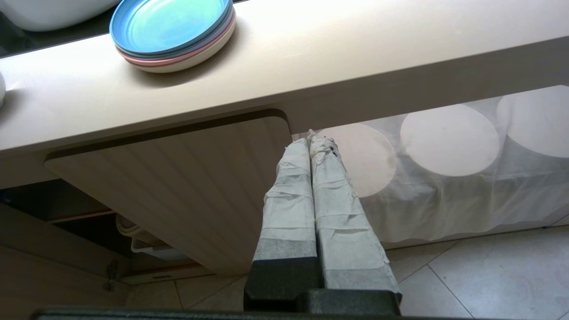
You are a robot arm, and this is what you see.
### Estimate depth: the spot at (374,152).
Its depth is about 31 in.

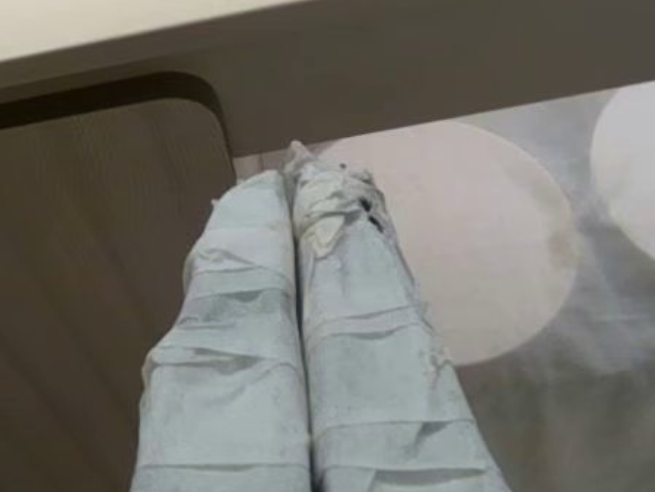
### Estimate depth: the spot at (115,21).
Its depth is about 15 in.

